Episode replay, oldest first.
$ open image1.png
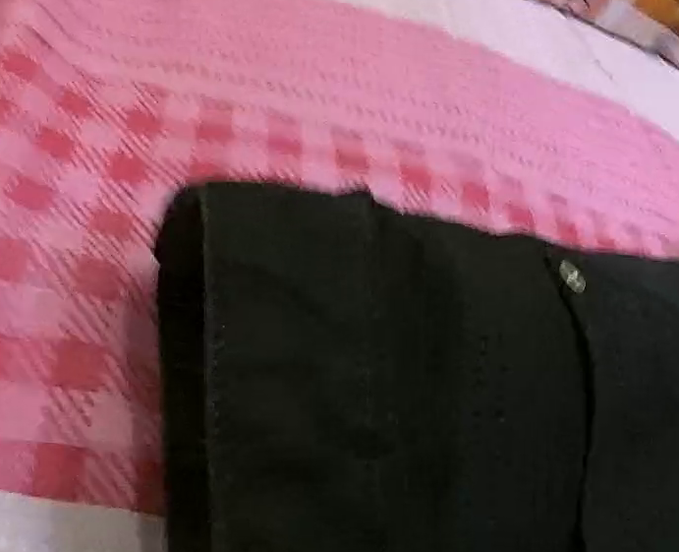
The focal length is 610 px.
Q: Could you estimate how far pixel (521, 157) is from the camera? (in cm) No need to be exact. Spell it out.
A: twenty-seven centimetres
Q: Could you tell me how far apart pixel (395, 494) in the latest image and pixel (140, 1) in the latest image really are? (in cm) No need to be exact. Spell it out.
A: twenty-five centimetres
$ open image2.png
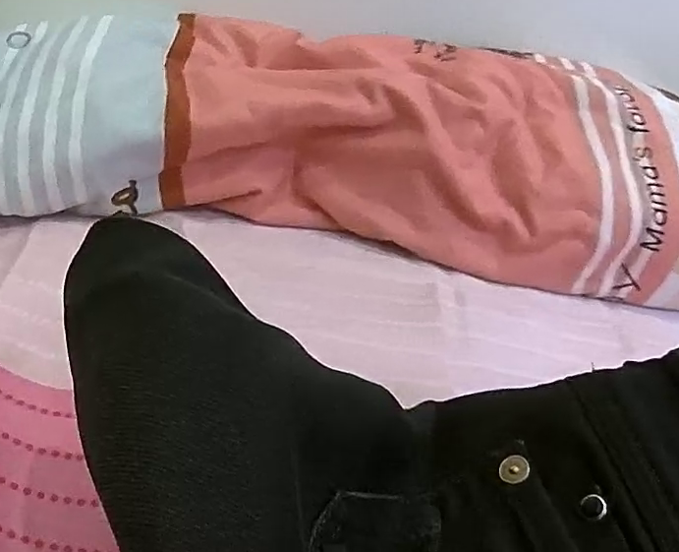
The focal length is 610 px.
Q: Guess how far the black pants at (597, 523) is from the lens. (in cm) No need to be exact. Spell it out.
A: fifteen centimetres
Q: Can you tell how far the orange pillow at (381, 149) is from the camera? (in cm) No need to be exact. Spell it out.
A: thirty-five centimetres
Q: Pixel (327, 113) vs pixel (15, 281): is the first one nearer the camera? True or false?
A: false
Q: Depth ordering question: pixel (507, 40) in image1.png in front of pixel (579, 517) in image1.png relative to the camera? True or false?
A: false
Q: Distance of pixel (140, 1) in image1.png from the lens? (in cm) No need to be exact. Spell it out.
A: twenty-six centimetres
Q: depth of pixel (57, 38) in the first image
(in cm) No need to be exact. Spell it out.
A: twenty centimetres
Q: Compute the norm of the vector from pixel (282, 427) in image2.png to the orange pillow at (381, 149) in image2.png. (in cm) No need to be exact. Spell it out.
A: twenty-five centimetres
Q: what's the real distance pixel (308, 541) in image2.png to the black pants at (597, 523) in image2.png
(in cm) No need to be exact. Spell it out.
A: nine centimetres
